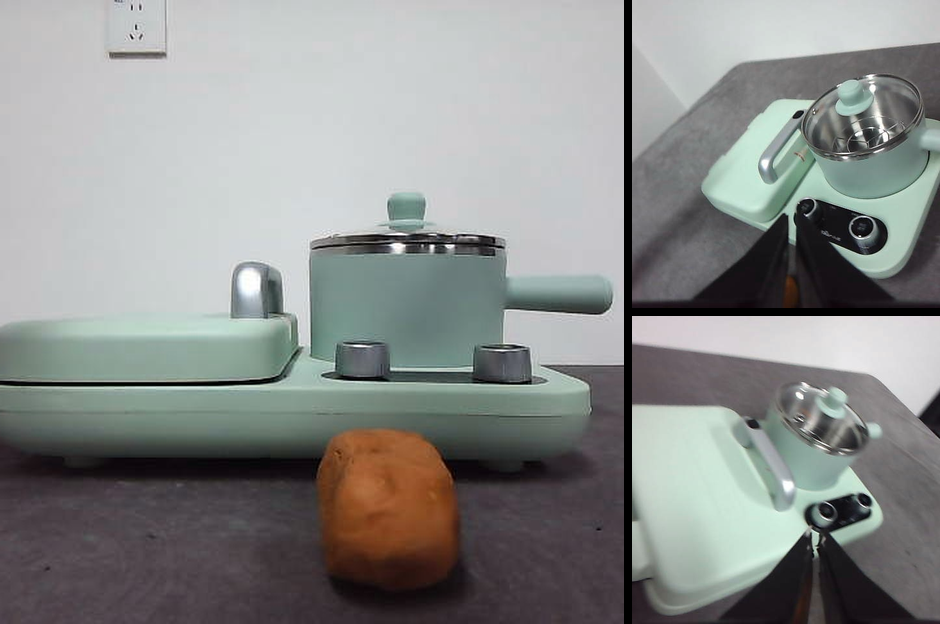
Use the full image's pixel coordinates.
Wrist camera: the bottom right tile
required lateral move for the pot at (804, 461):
Left.
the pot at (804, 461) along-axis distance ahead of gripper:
27.9 centimeters.
